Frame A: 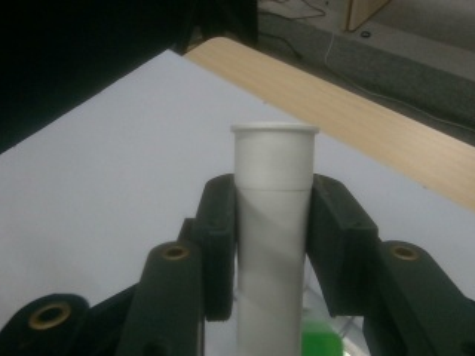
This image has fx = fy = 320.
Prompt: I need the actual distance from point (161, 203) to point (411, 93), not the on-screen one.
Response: Roughly 52.9 in

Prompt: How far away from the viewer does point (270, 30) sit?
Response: Roughly 67.6 in

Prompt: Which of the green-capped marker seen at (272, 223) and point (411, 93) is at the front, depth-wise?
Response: The green-capped marker seen at (272, 223)

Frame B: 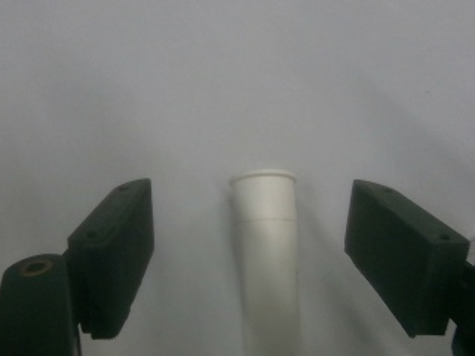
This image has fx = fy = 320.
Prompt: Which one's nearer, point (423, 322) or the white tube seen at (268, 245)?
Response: Point (423, 322)

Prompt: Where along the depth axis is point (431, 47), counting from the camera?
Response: Roughly 6.1 in

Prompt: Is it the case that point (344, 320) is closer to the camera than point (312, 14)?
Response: Yes

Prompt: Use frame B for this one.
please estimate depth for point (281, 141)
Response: Roughly 5.8 in

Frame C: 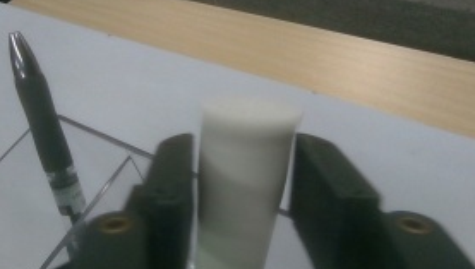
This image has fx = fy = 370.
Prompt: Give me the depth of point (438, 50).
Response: Roughly 50.6 in

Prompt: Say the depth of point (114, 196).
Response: Roughly 5.3 in

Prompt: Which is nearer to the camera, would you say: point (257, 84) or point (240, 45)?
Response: Point (257, 84)

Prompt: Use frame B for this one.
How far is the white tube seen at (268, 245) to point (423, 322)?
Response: Roughly 2.0 in

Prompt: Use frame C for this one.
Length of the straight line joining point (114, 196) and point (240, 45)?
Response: Roughly 9.8 in

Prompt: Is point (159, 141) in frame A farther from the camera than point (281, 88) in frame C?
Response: Yes

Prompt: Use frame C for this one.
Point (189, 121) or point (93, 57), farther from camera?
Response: Point (93, 57)

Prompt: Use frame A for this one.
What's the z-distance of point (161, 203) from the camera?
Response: Roughly 12.8 in

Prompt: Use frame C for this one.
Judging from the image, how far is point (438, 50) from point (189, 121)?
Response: Roughly 49.5 in

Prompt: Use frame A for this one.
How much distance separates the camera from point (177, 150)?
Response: Roughly 14.4 in

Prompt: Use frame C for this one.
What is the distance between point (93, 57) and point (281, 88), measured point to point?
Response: Roughly 6.8 in

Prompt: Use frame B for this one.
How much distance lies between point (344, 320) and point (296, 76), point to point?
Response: Roughly 4.3 in

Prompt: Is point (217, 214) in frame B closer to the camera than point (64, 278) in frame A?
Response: Yes

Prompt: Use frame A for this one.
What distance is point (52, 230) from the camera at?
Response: Roughly 12.6 in

